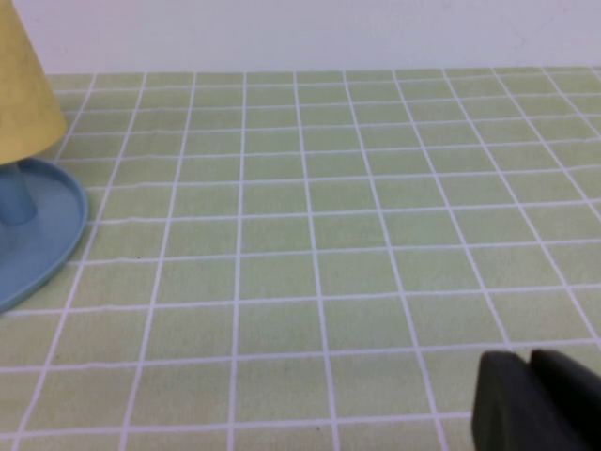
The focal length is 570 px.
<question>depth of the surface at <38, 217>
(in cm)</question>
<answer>40.7 centimetres</answer>
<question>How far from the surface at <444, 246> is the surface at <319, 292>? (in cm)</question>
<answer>9.9 centimetres</answer>
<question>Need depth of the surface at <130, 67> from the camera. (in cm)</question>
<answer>58.8 centimetres</answer>
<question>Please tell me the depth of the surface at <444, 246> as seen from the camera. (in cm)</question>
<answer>39.4 centimetres</answer>
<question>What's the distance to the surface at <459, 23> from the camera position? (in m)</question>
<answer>0.566 metres</answer>
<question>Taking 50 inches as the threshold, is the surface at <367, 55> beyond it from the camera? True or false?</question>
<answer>false</answer>
